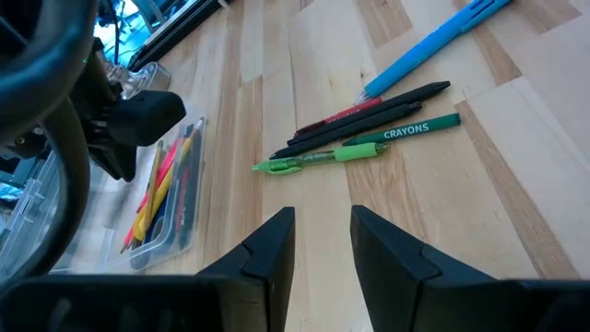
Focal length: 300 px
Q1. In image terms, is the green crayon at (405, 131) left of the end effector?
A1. no

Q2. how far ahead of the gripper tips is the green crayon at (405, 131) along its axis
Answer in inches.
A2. 4.7 in

